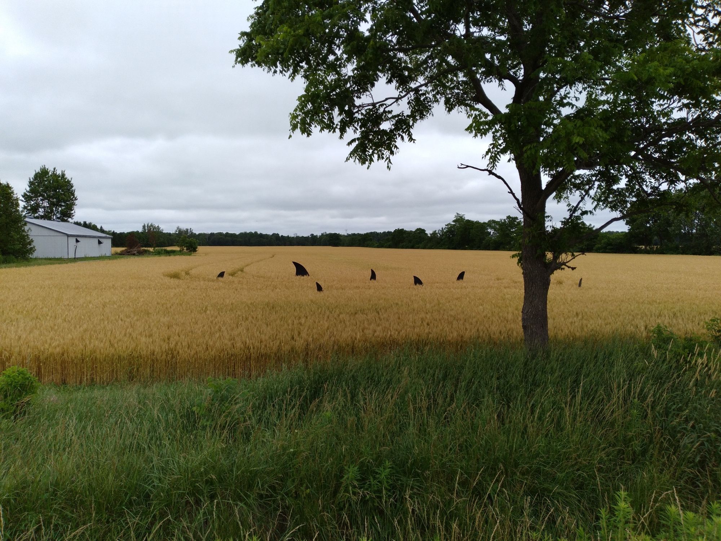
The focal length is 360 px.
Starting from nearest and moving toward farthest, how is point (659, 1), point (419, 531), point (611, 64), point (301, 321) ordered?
1. point (419, 531)
2. point (611, 64)
3. point (659, 1)
4. point (301, 321)

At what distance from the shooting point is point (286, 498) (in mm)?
2816

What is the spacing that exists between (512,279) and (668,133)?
20841 millimetres

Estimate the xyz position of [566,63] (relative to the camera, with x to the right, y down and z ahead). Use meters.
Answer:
(2.26, -2.27, 3.91)

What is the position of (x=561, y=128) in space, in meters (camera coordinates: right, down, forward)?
(2.14, -1.51, 3.80)

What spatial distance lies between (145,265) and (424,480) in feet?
125

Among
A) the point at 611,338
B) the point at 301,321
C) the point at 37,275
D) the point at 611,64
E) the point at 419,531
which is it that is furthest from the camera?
the point at 37,275

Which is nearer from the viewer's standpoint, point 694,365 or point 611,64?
point 611,64

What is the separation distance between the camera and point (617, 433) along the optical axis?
374 centimetres

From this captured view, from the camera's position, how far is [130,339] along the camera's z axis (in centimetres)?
766

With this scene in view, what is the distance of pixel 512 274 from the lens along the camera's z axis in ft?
93.8

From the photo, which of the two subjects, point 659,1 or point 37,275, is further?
point 37,275

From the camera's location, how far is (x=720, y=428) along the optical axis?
3.56 m

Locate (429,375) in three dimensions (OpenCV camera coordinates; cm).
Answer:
(96, 144, 493)

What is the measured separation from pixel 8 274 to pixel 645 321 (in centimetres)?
3514

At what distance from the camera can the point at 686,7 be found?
16.4 ft

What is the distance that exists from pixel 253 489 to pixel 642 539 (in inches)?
105

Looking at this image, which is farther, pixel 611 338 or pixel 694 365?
pixel 611 338

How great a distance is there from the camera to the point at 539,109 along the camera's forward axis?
4.39 meters

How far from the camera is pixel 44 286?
17984mm

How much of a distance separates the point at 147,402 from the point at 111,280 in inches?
800

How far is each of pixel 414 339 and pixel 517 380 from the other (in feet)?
11.6

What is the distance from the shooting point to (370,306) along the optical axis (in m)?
12.8
